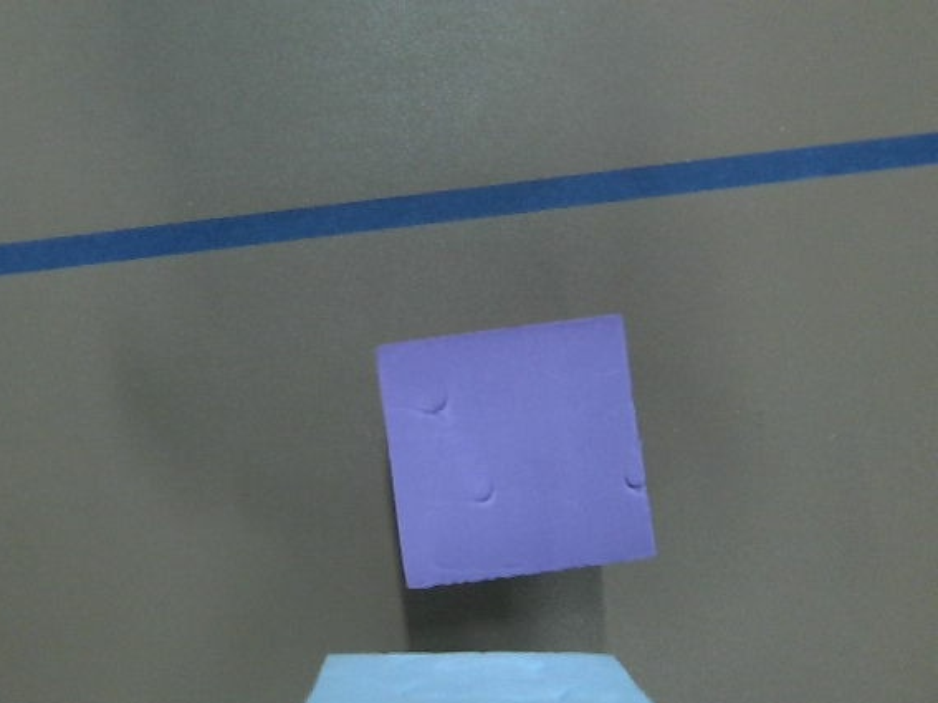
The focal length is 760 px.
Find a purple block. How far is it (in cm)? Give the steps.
Location: (516, 463)
Edges: (392, 467), (638, 436)
Size in the image = sqrt((638 - 392)^2 + (467 - 436)^2) = 248 px
True size ≈ 6.0 cm
Depth = focal length * true size / size in the image = 760 * 6.0 / 248 = 18.4 cm
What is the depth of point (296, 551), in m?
0.247
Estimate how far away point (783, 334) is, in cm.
24.4
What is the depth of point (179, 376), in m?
0.248
